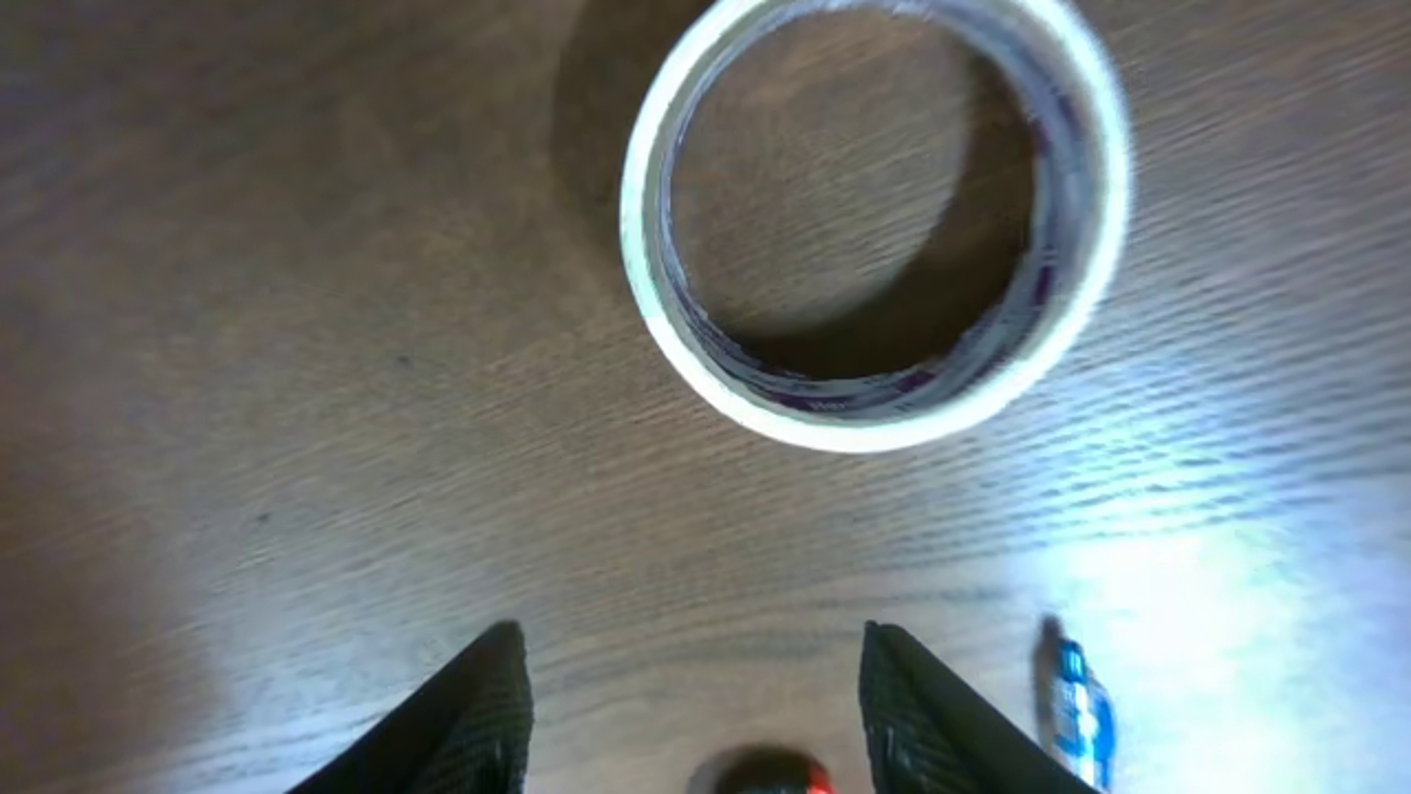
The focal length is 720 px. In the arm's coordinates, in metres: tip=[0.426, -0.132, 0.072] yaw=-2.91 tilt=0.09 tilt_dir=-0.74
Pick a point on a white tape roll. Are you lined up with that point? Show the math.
White tape roll: pixel (876, 221)
Where the gripper would land: (717, 421)
Offset right in the image ≈ 0.033 m
Offset up in the image ≈ 0.048 m
Image right, in the arm's axes = (cos(yaw), sin(yaw)) = (cos(-2.91), sin(-2.91)) = (-0.973, -0.230)
Image up, in the arm's axes = (-sin(yaw), cos(yaw)) = (0.230, -0.973)
Move = offset right × image right + offset up × image up = 0.033 × (-0.973, -0.230) + 0.048 × (0.230, -0.973) = (-0.021, -0.054) m
Goal = tip + move = (0.426, -0.132) + (-0.021, -0.054) = (0.405, -0.186) m
Length of the move = √((-0.021)² + (-0.054)²) = 0.058 m
Lined up (within 0.02 m)? 0.058 ≥ 0.02, so no
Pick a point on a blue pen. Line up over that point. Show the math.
Blue pen: pixel (1076, 706)
Where the gripper would land: (717, 421)
Offset right in the image ≈ 0.097 m
Offset up in the image ≈ -0.077 m
Image right, in the arm's axes = (cos(yaw), sin(yaw)) = (cos(-2.91), sin(-2.91)) = (-0.973, -0.230)
Image up, in the arm's axes = (-sin(yaw), cos(yaw)) = (0.230, -0.973)
Move = offset right × image right + offset up × image up = 0.097 × (-0.973, -0.230) + (-0.077) × (0.230, -0.973) = (-0.112, 0.053) m
Goal = tip + move = (0.426, -0.132) + (-0.112, 0.053) = (0.314, -0.079) m
Length of the move = √((-0.112)² + 0.053²) = 0.124 m
Already lined up (within 0.02 m)? 0.124 ≥ 0.02, so no
